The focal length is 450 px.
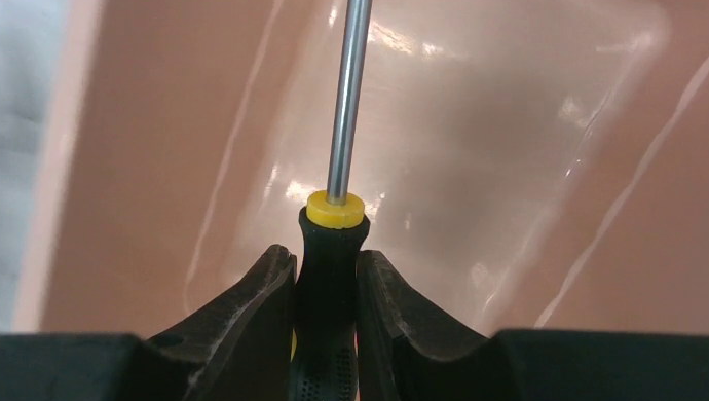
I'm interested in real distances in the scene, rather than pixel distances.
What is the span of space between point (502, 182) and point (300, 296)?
157 mm

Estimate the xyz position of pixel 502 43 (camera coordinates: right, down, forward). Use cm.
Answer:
(7.5, -8.0, 22.9)

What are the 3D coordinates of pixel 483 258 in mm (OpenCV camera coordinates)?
(74, 33, 260)

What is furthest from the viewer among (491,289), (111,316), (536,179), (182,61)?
(491,289)

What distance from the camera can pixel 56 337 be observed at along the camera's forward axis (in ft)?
0.107

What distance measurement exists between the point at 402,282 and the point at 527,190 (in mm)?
161

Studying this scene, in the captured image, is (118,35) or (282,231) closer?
(118,35)

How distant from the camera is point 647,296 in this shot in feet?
0.580

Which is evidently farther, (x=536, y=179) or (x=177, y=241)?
(x=536, y=179)

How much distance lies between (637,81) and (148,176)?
229 millimetres

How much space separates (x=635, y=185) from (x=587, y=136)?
4.2 cm

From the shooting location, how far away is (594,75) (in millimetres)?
225

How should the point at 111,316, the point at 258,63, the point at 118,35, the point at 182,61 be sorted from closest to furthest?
the point at 118,35 → the point at 182,61 → the point at 111,316 → the point at 258,63

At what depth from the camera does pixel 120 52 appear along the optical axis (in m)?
0.136

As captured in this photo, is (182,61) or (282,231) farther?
(282,231)

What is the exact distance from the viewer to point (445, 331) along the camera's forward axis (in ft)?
0.262

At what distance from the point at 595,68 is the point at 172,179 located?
0.210 meters

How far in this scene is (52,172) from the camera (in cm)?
13.5

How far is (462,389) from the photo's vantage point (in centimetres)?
4.3

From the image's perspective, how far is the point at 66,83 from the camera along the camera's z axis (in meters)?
0.127

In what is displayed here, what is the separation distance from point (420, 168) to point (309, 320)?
5.69 inches

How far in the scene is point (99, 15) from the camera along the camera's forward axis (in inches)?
4.82

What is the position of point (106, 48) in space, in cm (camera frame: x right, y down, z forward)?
(-7.5, -4.6, 13.0)
